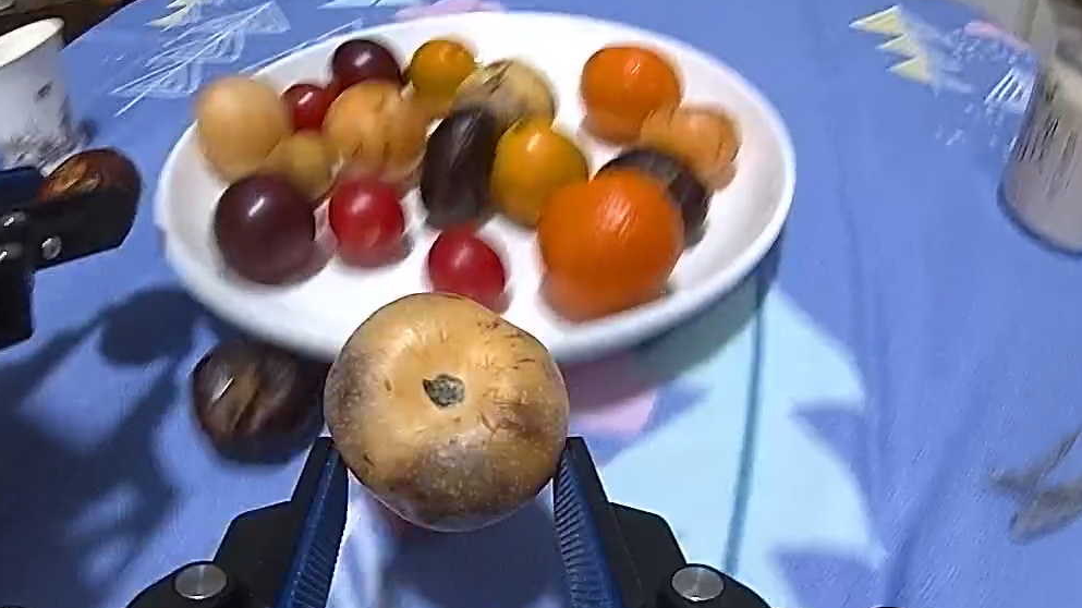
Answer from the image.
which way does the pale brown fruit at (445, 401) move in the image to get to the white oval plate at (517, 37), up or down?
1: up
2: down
1: up
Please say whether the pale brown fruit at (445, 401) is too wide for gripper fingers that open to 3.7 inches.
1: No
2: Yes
1: No
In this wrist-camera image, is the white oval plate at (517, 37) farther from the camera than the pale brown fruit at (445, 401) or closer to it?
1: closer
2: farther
2: farther
